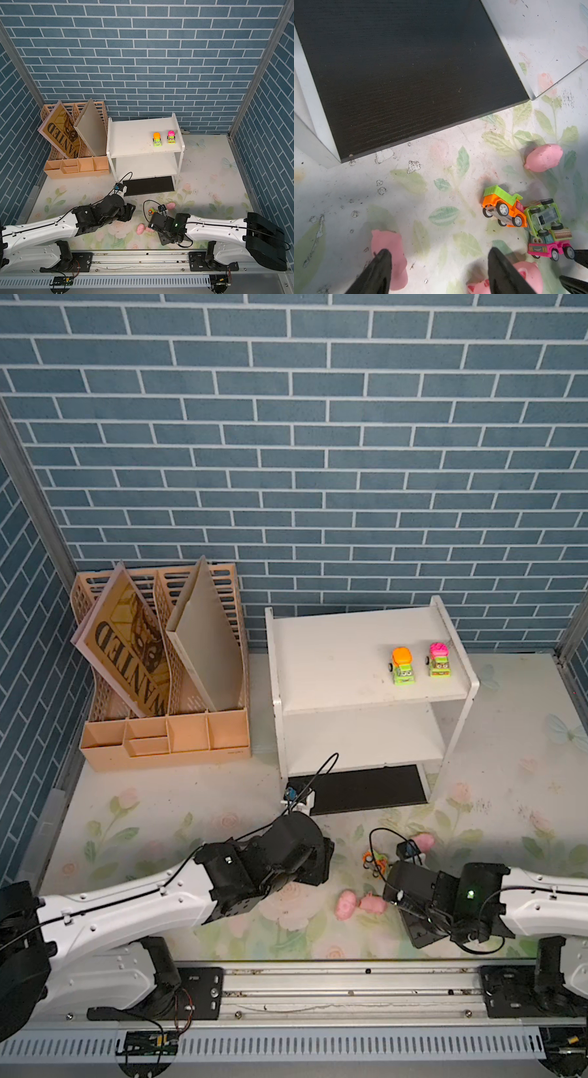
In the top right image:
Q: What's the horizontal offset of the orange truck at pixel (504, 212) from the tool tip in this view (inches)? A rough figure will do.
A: 3 inches right
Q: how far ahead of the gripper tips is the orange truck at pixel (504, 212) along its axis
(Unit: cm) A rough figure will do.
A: about 7 centimeters
